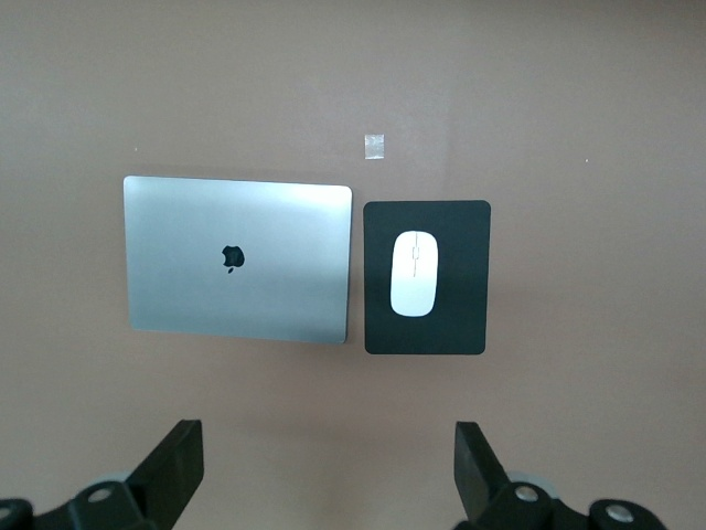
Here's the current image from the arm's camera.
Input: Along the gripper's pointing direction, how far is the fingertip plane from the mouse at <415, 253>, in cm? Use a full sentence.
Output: To be level with the mouse at <415, 253>, the gripper must still advance 40 centimeters.
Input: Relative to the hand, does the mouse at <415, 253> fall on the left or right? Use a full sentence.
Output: With the gripper as reference, the mouse at <415, 253> sits to the right.
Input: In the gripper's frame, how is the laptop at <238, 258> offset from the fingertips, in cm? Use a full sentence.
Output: It's 15 centimeters left, 4 centimeters up and 41 centimeters forward in the gripper's frame.
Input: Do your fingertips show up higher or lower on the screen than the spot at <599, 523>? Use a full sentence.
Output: The fingertips are higher in the picture.
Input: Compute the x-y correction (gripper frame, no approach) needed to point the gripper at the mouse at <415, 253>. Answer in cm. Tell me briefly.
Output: It's 9 centimeters right and 5 centimeters up.
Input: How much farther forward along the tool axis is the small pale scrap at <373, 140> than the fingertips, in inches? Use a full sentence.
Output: Depth-wise, along the approach, the small pale scrap at <373, 140> lies in front of the fingers by 16 inches.
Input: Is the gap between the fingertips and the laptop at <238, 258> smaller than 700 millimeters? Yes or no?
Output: Yes
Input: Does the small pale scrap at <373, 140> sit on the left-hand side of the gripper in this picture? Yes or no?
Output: No
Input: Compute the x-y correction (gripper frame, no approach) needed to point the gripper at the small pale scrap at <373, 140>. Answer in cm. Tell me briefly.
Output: Shift 3 centimeters right and 19 centimeters up.
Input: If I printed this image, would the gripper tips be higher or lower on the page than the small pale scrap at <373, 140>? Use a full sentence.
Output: In the image, the gripper tips appear lower than the small pale scrap at <373, 140>.
